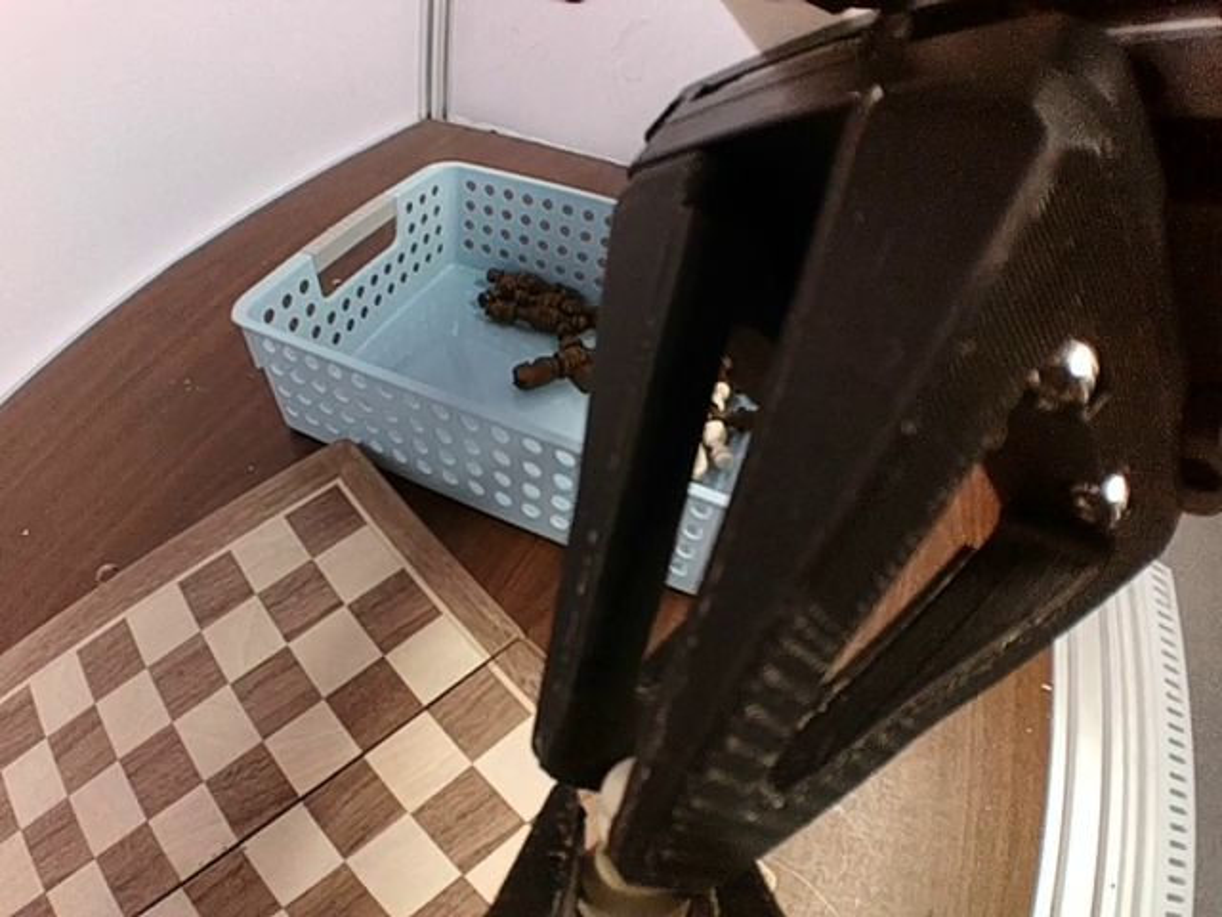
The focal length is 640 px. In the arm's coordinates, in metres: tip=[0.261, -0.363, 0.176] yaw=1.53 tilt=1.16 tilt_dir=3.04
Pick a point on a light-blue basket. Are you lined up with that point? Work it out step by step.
Light-blue basket: pixel (434, 415)
Spot straight below the gripper: (635, 811)
Error right in the image ≈ -0.076 m
Error up in the image ≈ 0.178 m
Image right, in the arm's axes = (cos(yaw), sin(yaw)) = (cos(1.53), sin(1.53)) = (0.041, 0.999)
Image up, in the arm's axes = (-sin(yaw), cos(yaw)) = (-0.999, 0.041)
Move = error right × image right + error up × image up = -0.076 × (0.041, 0.999) + 0.178 × (-0.999, 0.041) = (-0.181, -0.069) m
Target = tip + move = (0.261, -0.363) + (-0.181, -0.069) = (0.080, -0.432) m
Length of the move = √((-0.181)² + (-0.069)²) = 0.194 m
Lined up (within 0.02 m)? 0.194 ≥ 0.02, so no
